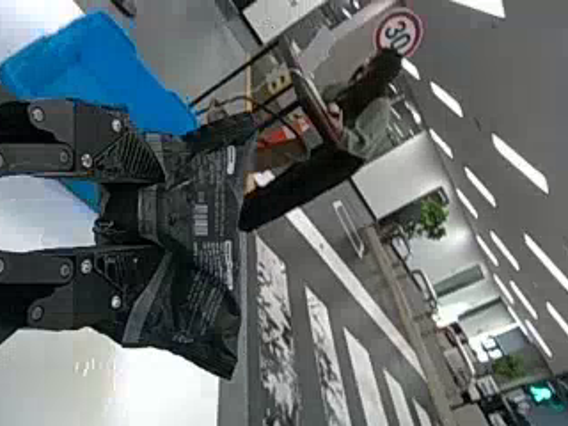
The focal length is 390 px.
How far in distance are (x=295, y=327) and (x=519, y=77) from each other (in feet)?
10.911

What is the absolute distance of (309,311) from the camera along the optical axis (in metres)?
3.184

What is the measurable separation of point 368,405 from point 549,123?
10.517ft

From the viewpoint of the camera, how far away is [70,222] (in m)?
0.426

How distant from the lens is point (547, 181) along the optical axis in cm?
439.0

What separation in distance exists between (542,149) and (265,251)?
3.302m

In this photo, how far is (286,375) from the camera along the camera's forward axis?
2311 millimetres

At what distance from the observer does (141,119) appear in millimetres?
661

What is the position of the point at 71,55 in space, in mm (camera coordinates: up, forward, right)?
(225, 546, -304)

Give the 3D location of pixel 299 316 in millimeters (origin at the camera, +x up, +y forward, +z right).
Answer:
(-793, 2942, 114)

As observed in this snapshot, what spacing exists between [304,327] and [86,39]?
8.677 ft

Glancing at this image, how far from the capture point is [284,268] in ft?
10.484

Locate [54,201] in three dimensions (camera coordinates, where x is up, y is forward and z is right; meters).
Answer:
(0.013, 0.421, -0.253)

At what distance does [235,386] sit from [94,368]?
1.641 metres

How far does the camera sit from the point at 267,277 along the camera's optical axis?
2774mm

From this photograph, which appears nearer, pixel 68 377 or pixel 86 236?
pixel 68 377

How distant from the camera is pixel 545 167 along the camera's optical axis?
4258 millimetres

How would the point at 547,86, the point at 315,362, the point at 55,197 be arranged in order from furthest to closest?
the point at 547,86 → the point at 315,362 → the point at 55,197

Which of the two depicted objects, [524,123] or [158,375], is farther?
[524,123]

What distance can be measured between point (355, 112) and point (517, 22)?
8.082 ft

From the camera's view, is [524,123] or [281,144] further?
[524,123]

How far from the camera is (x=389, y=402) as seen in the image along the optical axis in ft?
12.285

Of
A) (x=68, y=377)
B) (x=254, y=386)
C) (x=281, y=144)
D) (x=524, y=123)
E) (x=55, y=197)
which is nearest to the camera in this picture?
(x=68, y=377)
